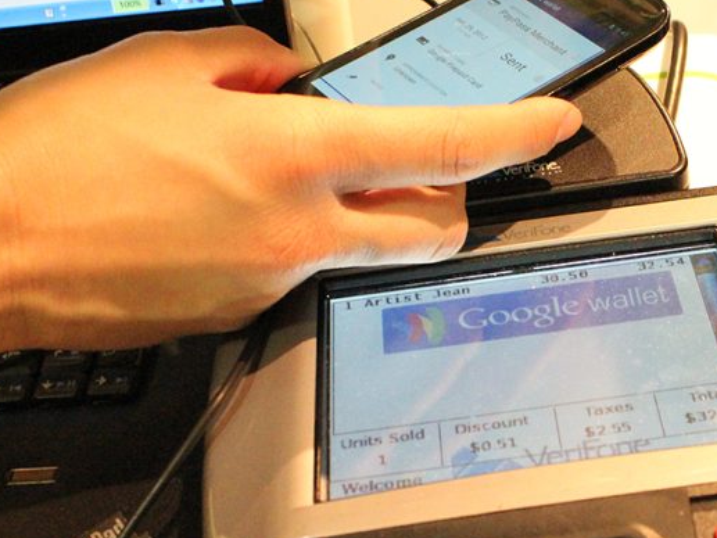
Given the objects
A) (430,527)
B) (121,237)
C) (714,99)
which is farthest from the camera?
(714,99)

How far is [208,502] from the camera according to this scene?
0.39m

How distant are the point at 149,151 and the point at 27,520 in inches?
5.7

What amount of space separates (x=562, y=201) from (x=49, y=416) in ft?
0.72

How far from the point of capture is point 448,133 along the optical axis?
1.32 feet

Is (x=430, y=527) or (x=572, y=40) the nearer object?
(x=430, y=527)

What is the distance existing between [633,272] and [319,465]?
5.2 inches

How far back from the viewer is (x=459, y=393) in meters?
0.39

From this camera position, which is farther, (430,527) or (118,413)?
(118,413)

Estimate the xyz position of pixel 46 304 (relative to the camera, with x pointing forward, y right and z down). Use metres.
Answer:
(0.43, -0.11, 0.01)

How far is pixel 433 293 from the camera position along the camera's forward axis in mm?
421

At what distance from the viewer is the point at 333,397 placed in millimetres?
401

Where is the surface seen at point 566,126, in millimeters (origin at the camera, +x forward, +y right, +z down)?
(423, 78, -54)

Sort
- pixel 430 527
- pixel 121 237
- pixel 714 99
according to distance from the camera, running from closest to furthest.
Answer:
1. pixel 430 527
2. pixel 121 237
3. pixel 714 99

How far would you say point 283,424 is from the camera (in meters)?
0.39

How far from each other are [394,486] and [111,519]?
0.12m

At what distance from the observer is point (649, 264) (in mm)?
411

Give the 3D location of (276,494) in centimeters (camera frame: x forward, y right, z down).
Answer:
(38, -3, 7)

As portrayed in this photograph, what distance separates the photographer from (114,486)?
442mm

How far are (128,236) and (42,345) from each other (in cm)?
6

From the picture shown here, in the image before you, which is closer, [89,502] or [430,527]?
[430,527]

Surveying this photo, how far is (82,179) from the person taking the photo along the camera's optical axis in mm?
412

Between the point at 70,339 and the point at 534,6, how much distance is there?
0.23 meters
